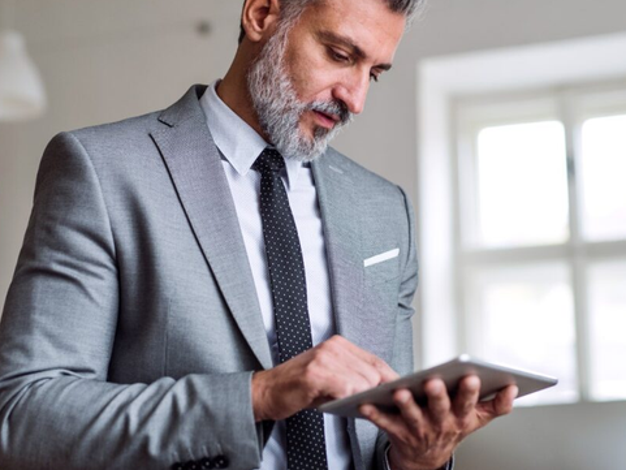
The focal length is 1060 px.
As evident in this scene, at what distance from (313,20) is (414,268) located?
49 centimetres

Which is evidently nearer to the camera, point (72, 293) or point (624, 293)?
point (72, 293)

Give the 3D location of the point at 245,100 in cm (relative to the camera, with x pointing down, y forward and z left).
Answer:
(-22, 177, 11)

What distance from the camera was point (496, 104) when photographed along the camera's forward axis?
217 inches

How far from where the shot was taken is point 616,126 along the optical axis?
5.35 meters

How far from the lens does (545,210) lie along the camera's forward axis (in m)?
5.41

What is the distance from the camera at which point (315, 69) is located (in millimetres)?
1737

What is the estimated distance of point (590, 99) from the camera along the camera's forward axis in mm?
5372

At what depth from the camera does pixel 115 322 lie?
4.88ft

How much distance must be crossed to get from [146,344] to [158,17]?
4.31 meters

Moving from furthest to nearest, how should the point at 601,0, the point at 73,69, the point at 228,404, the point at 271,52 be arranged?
the point at 73,69
the point at 601,0
the point at 271,52
the point at 228,404

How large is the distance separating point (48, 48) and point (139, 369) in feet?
15.0

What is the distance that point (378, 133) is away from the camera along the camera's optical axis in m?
5.01

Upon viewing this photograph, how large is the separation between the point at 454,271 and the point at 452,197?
387 millimetres

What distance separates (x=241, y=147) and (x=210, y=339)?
0.38 metres

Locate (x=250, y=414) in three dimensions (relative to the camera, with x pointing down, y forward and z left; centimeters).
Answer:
(22, 132, 8)

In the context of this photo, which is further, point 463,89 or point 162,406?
point 463,89

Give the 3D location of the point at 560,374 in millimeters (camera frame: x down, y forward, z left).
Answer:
(685, 5218, -1216)

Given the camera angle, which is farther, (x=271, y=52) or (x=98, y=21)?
(x=98, y=21)

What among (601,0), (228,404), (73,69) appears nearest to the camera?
(228,404)

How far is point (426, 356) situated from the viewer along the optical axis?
4801mm

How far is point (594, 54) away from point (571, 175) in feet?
2.14

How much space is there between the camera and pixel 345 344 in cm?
134
